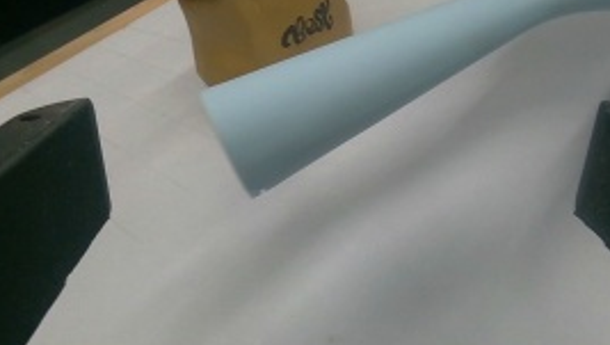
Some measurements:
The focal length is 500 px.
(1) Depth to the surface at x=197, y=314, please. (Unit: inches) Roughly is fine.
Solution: 6 inches
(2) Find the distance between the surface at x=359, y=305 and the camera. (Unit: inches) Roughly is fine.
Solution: 6 inches
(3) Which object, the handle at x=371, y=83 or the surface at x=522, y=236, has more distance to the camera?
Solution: The surface at x=522, y=236
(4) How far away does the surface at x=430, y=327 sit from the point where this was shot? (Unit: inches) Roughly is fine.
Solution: 5 inches
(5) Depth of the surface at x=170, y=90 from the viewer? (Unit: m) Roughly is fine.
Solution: 0.29 metres
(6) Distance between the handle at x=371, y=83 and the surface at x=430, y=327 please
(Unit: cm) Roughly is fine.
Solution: 7 centimetres
